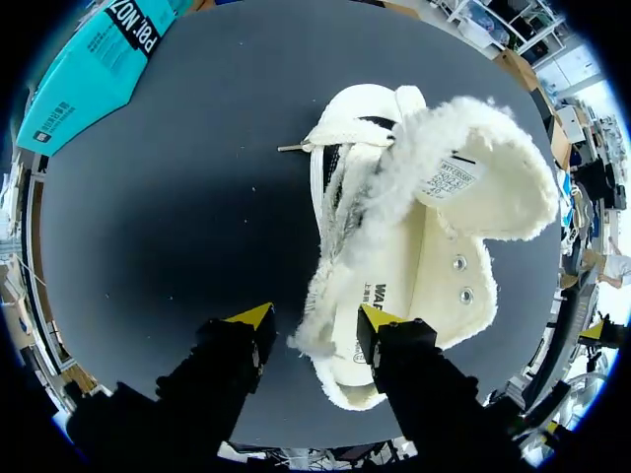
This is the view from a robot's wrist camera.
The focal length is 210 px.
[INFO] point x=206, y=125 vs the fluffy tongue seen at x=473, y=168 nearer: The fluffy tongue seen at x=473, y=168
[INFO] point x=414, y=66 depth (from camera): 18 centimeters
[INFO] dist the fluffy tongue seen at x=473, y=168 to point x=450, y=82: 26 centimeters
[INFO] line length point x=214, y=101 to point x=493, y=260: 35 centimeters
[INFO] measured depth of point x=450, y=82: 18 centimeters
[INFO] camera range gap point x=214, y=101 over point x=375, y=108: 4 centimeters
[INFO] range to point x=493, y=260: 18 centimeters
